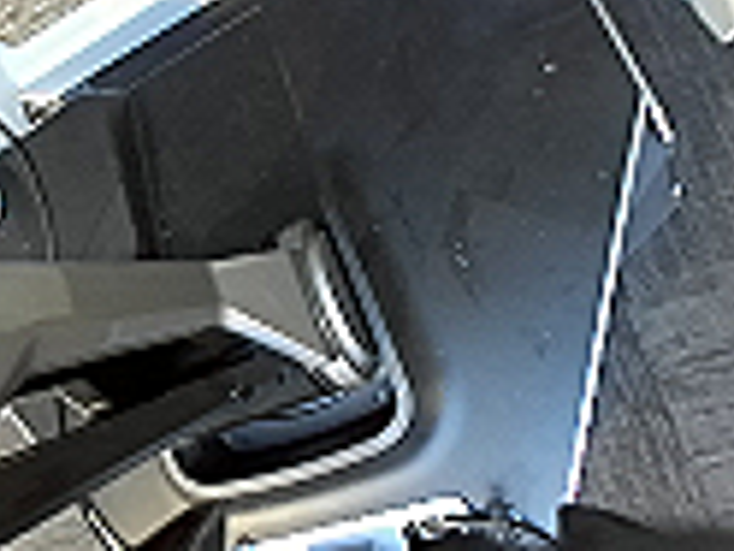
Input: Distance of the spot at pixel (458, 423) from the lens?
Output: 39.0 cm.
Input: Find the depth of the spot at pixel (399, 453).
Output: 39.7 cm.
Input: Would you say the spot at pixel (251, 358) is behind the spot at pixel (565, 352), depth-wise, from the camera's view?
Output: No.
